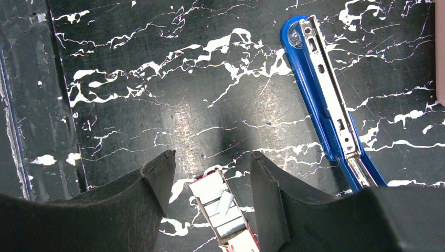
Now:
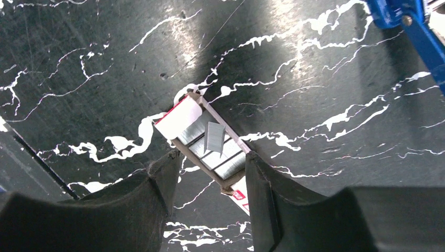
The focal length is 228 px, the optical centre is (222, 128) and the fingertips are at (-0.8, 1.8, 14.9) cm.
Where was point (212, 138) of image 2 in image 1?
[223, 203]
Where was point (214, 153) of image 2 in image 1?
[220, 214]
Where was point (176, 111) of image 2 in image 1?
[204, 179]
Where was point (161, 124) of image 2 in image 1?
[191, 186]
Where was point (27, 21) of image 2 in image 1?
[137, 107]
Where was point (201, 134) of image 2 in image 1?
[217, 198]
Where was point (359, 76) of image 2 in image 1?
[317, 184]
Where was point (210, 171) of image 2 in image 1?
[214, 228]
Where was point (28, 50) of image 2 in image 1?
[127, 121]
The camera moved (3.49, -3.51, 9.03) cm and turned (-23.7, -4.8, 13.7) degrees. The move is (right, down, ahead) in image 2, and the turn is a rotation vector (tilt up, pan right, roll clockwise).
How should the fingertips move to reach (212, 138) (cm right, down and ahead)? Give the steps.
Match in image 1: (223, 203)
Lens distortion: small
Corrected for the turn = (223, 203) rotated by (23.7, 4.8, -13.7) degrees = (248, 103)
Disparity in x = 248 - 212 = 36 px
Pixels from centre = 248 - 222 = 26 px
Depth = (focal length * move right - pixels from centre * move ahead) / disparity = (228 * 3.49 - 26 * 9.03) / 36 = (795.72 - 234.78) / 36 = 560.94 / 36 = 15.6 cm
Right of the camera = (x - centre x) * depth / focal length = (212 - 222) * 15.6 / 228 = -0.7 cm
Down from the camera = (y - centre y) * depth / focal length = (138 - 128) * 15.6 / 228 = 0.7 cm
Offset = (right, down, depth) - fingertips = (-0.7, 0.7, 15.6) - (-0.8, 1.8, 14.9) = (0.1, -1.1, 0.7) cm
Between the fingers? maybe
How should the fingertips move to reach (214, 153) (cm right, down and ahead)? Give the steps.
Match in image 1: (220, 214)
Lens distortion: small
Corrected for the turn = (220, 214) rotated by (23.7, 4.8, -13.7) degrees = (247, 113)
Disparity in y = 113 - 153 = -40 px
Pixels from centre = 113 - 128 = -15 px
Depth = (focal length * move down - pixels from centre * move ahead) / disparity = (228 * (-3.51) - (-15) * 9.03) / (-40) = (-800.28 - (-135.45)) / (-40) = -664.83 / (-40) = 16.6 cm
Right of the camera = (x - centre x) * depth / focal length = (214 - 222) * 16.6 / 228 = -0.6 cm
Down from the camera = (y - centre y) * depth / focal length = (153 - 128) * 16.6 / 228 = 1.8 cm
Offset = (right, down, depth) - fingertips = (-0.6, 1.8, 16.6) - (-0.8, 1.8, 14.9) = (0.2, 0.0, 1.7) cm
Between the fingers? maybe
